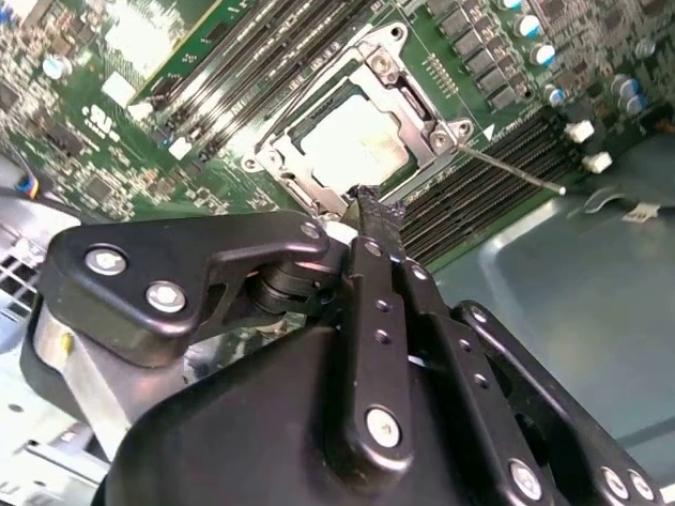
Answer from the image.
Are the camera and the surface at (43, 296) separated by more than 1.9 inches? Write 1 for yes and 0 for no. 1
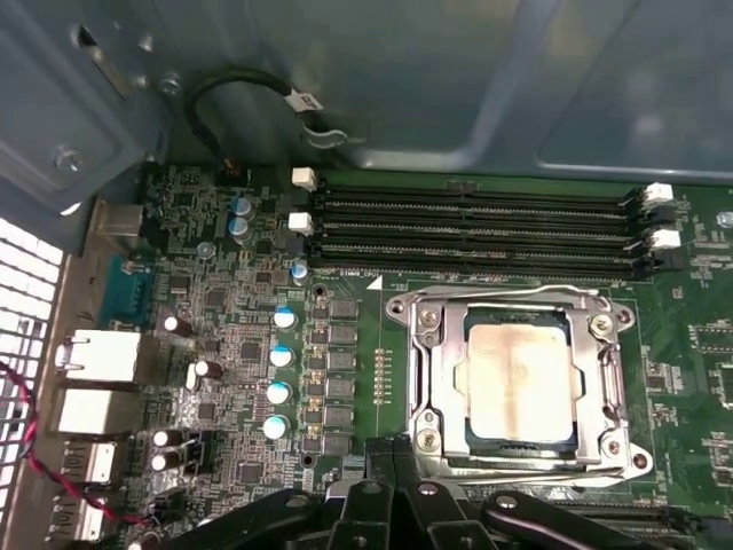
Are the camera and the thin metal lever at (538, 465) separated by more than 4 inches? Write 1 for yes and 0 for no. 1
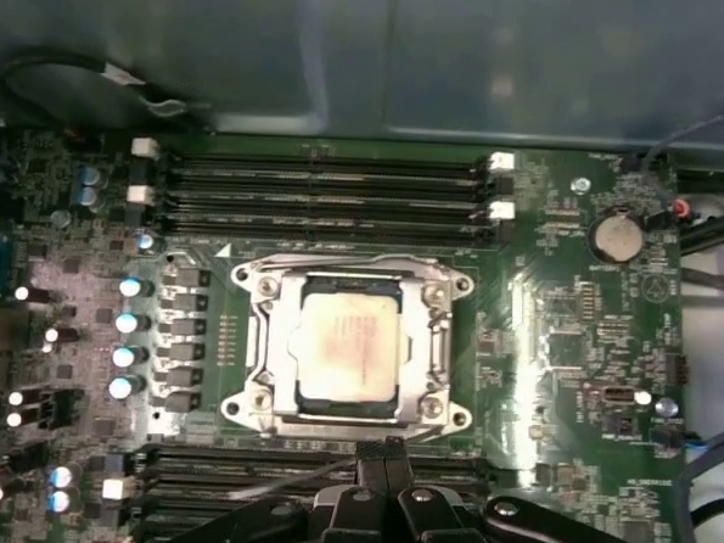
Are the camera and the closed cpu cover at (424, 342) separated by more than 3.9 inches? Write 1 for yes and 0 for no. 1
